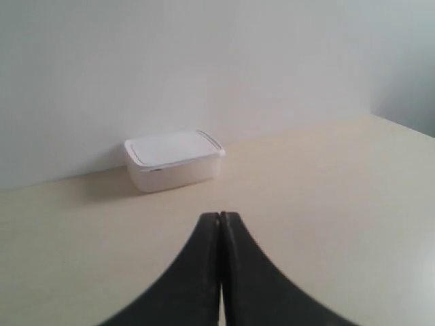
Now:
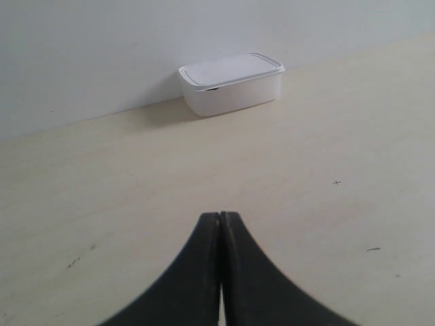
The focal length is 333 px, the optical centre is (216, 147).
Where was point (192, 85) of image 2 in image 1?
[136, 164]
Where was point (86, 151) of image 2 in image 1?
[18, 229]
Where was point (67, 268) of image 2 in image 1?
out of view
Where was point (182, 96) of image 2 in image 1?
[126, 167]
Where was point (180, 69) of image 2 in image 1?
[126, 143]
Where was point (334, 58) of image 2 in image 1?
[268, 135]
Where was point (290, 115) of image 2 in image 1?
[228, 197]
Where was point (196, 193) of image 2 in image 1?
[133, 289]
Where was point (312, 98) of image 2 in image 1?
[248, 179]
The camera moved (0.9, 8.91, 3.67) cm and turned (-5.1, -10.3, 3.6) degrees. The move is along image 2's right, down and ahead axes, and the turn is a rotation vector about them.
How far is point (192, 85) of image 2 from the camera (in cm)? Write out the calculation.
Same point in image 1: (136, 164)
Lens distortion: small
With the camera's turn undone = (136, 164) rotated by (5.1, 10.3, -3.6) degrees = (198, 137)
Parallax in y = 137 − 85 = 52 px
Pixels from centre = 137 − 147 = -10 px
Depth = (focal length × move down − pixels from centre × move ahead) ÷ parallax = (333 × 8.91 − (-10) × 3.67) ÷ 52 = (2967.03 − (-36.7)) ÷ 52 = 3003.73 ÷ 52 = 57.8 cm
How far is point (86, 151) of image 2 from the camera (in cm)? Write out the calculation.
Same point in image 1: (18, 229)
Lens distortion: small
With the camera's turn undone = (18, 229) rotated by (5.1, 10.3, -3.6) degrees = (99, 202)
Parallax in y = 202 − 151 = 51 px
Pixels from centre = 202 − 147 = 55 px
Depth = (focal length × move down − pixels from centre × move ahead) ÷ parallax = (333 × 8.91 − 55 × 3.67) ÷ 51 = (2967.03 − 201.85) ÷ 51 = 2765.18 ÷ 51 = 54.2 cm
